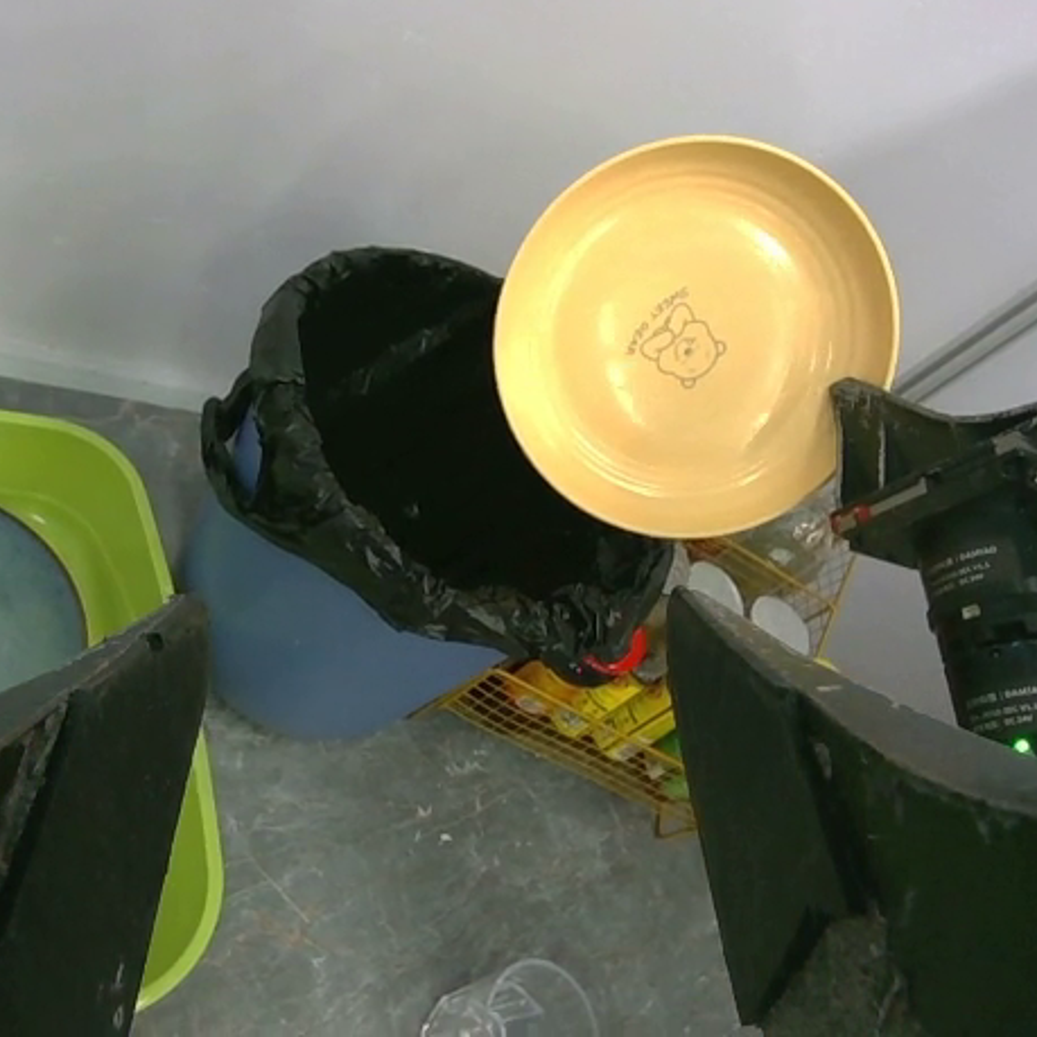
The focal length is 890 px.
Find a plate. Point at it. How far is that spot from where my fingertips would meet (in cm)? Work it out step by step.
Where the fingertips would meet: at (433, 613), depth ≈ 14.9 cm
Plate: at (692, 292), depth ≈ 45.3 cm
Ahead = object depth - fingertip depth = 45.3 - 14.9 = 30.4 cm
Right of the fingertips ≈ 12.8 cm
Down from the fingertips ≈ -12.4 cm
Distance = √(ahead² + right² + down²) = √(30.4² + 12.8² + (-12.4)²) = 35.2 cm
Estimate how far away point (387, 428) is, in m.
0.61
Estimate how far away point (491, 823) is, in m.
0.67
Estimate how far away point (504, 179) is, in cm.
63.5
